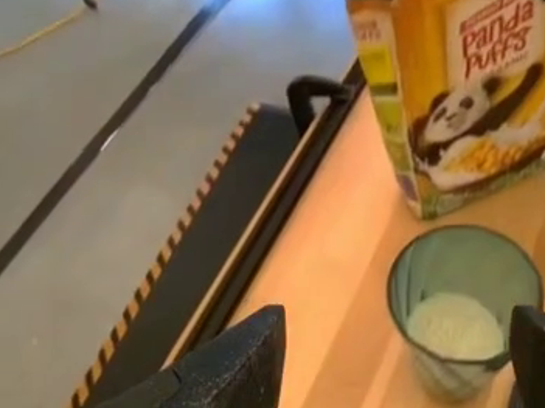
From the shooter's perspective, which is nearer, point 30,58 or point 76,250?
point 76,250

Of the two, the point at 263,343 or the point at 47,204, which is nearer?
the point at 263,343

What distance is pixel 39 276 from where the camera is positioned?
5.675 feet

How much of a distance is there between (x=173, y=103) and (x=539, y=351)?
6.719 ft

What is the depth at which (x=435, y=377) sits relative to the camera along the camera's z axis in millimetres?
321

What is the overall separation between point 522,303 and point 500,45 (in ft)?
0.62

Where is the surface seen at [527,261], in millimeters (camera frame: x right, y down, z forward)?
(150, 33, 276)

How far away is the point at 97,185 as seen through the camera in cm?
189.6

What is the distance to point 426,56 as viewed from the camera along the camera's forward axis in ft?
1.13

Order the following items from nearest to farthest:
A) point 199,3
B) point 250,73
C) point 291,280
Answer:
point 291,280 < point 250,73 < point 199,3

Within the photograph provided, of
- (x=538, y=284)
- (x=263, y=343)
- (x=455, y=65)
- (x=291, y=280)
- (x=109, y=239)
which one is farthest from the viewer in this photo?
(x=109, y=239)

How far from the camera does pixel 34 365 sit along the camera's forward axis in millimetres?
1548

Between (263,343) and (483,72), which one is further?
(483,72)

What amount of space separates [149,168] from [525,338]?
1.86 meters

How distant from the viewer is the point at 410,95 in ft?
1.21

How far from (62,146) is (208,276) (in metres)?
1.72

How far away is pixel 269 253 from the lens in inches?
20.29

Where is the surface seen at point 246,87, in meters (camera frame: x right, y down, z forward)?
(-0.092, -0.445, 2.000)

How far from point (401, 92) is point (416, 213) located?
6.25 inches

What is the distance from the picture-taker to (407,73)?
0.35m

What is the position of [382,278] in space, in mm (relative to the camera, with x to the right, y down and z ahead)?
(106, 71, 467)

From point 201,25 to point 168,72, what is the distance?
295 mm

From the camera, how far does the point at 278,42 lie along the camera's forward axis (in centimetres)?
210.7
